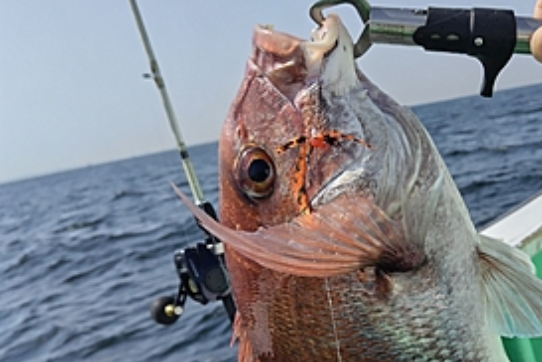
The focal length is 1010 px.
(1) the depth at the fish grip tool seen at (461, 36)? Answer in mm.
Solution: 602 millimeters.
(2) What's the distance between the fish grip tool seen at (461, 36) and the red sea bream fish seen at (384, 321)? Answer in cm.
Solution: 17.7 centimeters.
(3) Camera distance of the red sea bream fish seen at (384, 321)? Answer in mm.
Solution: 567 millimeters.
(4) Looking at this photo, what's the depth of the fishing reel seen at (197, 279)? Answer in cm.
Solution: 101.8 centimeters.
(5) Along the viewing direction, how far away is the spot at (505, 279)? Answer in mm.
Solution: 612 millimeters.
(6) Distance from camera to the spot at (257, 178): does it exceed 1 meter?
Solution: No.
